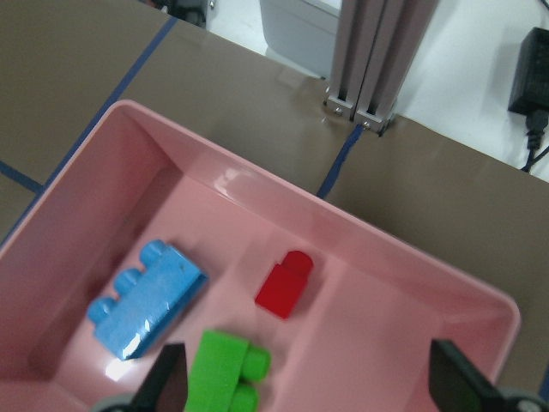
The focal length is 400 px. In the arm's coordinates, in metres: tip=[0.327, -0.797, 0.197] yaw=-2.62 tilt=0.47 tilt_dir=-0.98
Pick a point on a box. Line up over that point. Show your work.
Box: at (143, 180)
Where the gripper would land: (300, 352)
Offset right in the picture ~ -0.144 m
Offset up in the picture ~ 0.155 m
Picture right, in the arm's axes = (cos(yaw), sin(yaw)) = (cos(-2.62), sin(-2.62)) = (-0.867, -0.498)
Picture up, in the arm's axes = (-sin(yaw), cos(yaw)) = (0.498, -0.867)
Move = offset right * picture right + offset up * picture up = -0.144 * (-0.867, -0.498) + 0.155 * (0.498, -0.867) = (0.202, -0.063) m
Target = tip + move = (0.327, -0.797) + (0.202, -0.063) = (0.529, -0.860) m
Length of the move = sqrt(0.202**2 + (-0.063)**2) = 0.212 m
Lined up already (within 0.02 m)? 0.212 >= 0.02, so no
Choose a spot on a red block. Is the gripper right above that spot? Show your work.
Red block: at (283, 287)
Where the gripper would land: (300, 352)
Offset right in the picture ~ -0.013 m
Offset up in the picture ~ 0.049 m
Picture right, in the arm's axes = (cos(yaw), sin(yaw)) = (cos(-2.62), sin(-2.62)) = (-0.867, -0.498)
Picture up, in the arm's axes = (-sin(yaw), cos(yaw)) = (0.498, -0.867)
Move = offset right * picture right + offset up * picture up = -0.013 * (-0.867, -0.498) + 0.049 * (0.498, -0.867) = (0.036, -0.036) m
Target = tip + move = (0.327, -0.797) + (0.036, -0.036) = (0.363, -0.833) m
Length of the move = sqrt(0.036**2 + (-0.036)**2) = 0.051 m
Lined up (within 0.02 m)? 0.051 >= 0.02, so no
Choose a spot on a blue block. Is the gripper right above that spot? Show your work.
Blue block: at (155, 295)
Where the gripper would land: (300, 352)
Offset right in the picture ~ -0.118 m
Offset up in the picture ~ 0.046 m
Picture right, in the arm's axes = (cos(yaw), sin(yaw)) = (cos(-2.62), sin(-2.62)) = (-0.867, -0.498)
Picture up, in the arm's axes = (-sin(yaw), cos(yaw)) = (0.498, -0.867)
Move = offset right * picture right + offset up * picture up = -0.118 * (-0.867, -0.498) + 0.046 * (0.498, -0.867) = (0.125, 0.019) m
Target = tip + move = (0.327, -0.797) + (0.125, 0.019) = (0.452, -0.778) m
Length of the move = sqrt(0.125**2 + 0.019**2) = 0.126 m
Lined up (within 0.02 m)? 0.126 >= 0.02, so no
